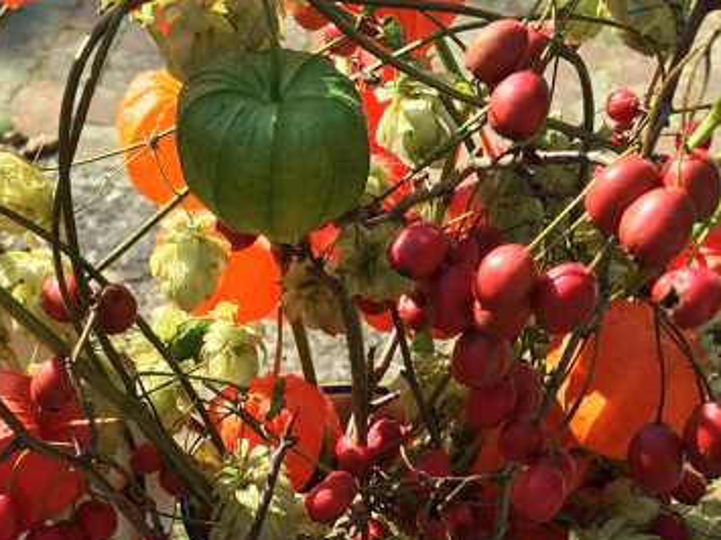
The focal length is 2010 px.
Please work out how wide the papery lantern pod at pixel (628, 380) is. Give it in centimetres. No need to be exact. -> 4 cm.
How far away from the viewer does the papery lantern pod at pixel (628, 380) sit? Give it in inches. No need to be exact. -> 21 in.
